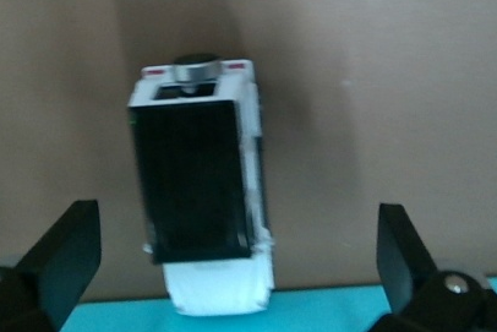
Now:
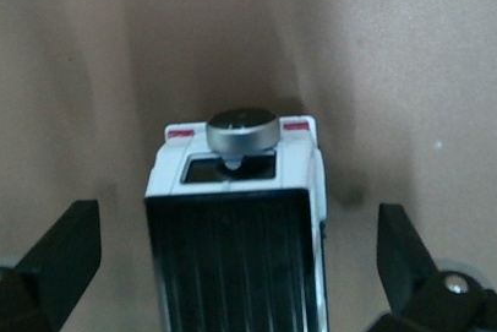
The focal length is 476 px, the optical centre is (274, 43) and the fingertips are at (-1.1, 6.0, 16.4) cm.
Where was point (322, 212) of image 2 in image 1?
[255, 127]
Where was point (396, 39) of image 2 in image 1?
[327, 5]
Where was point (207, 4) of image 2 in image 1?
out of view
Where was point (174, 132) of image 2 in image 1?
[149, 72]
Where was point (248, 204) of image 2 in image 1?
[197, 111]
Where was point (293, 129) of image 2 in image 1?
[234, 68]
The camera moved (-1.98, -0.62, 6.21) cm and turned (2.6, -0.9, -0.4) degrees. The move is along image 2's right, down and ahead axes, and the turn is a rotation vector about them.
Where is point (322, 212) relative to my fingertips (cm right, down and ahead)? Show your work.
Same point in image 1: (255, 127)
Lens distortion: small
Without the rotation = (255, 127) rotated by (-2.6, 0.9, 0.4) degrees = (262, 149)
Shift in y = 149 - 212 = -63 px
Pixels from centre = 149 - 43 = 106 px
Depth = (focal length * move down - pixels from centre * move ahead) / shift = (476 * (-0.62) - 106 * 6.21) / (-63) = (-295.12 - 658.26) / (-63) = -953.38 / (-63) = 15.1 cm
Right of the camera = (x - centre x) * depth / focal length = (322 - 274) * 15.1 / 476 = 1.5 cm
Down from the camera = (y - centre y) * depth / focal length = (212 - 43) * 15.1 / 476 = 5.4 cm
From the fingertips = (right, down, depth) - fingertips = (1.5, 5.4, 15.1) - (-1.1, 6.0, 16.4) = (2.6, -0.6, -1.3) cm
Would closing now pinch that exact spot? maybe
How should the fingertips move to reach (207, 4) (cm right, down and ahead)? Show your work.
Same point in image 1: out of view, so can't triangulate
Estimated depth ≈ 16.3 cm
Right of the camera = (x - centre x) * depth / focal length = (207 - 274) * 16.3 / 476 = -2.3 cm
Down from the camera = (y - centre y) * depth / focal length = (4 - 43) * 16.3 / 476 = -1.3 cm
From the fingertips = (right, down, depth) - fingertips = (-2.3, -1.3, 16.3) - (-1.1, 6.0, 16.4) = (-1.2, -7.3, -0.1) cm
Would closing now pinch that exact spot? no
